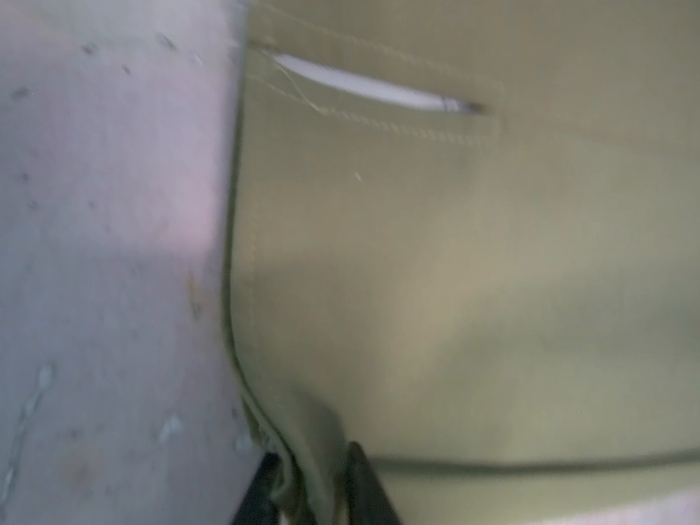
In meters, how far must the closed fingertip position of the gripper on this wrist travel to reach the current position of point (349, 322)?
0.038

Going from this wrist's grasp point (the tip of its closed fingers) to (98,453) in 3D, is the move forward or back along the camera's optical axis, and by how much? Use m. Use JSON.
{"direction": "back", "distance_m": 0.017}

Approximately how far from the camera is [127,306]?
79 millimetres

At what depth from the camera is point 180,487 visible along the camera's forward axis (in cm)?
8.2

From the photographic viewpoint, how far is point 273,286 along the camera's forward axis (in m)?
0.090

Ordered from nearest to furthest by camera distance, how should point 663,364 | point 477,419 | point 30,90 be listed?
point 30,90 → point 477,419 → point 663,364

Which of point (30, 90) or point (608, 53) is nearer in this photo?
point (30, 90)

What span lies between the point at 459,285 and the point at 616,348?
0.220ft

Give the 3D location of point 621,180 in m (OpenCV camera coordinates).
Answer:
(0.100, -0.028, 0.124)

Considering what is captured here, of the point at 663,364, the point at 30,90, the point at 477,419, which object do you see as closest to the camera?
the point at 30,90

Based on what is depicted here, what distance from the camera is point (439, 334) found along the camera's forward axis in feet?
0.335

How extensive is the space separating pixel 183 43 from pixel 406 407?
130mm

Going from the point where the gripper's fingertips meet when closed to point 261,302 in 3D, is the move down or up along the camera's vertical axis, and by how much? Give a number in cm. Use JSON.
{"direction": "up", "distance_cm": 4.2}

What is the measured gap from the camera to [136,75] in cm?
8.3

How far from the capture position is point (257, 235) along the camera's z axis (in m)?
0.090

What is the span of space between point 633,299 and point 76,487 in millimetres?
195

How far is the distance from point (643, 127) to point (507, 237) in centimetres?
7.2

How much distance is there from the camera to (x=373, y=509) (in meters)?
0.064

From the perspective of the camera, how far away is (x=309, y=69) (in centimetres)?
9.6

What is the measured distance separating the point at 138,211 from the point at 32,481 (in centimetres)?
7.7

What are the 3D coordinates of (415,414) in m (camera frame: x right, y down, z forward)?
(0.021, 0.048, 0.101)

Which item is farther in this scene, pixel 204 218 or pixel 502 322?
pixel 502 322

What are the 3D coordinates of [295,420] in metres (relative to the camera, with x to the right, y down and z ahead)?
(-0.017, 0.045, 0.087)

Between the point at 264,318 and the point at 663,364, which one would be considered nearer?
the point at 264,318

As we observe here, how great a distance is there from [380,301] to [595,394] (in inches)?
3.44

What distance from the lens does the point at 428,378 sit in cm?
10.1

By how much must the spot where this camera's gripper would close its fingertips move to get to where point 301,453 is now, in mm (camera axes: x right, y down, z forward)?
(-3, -3, -11)
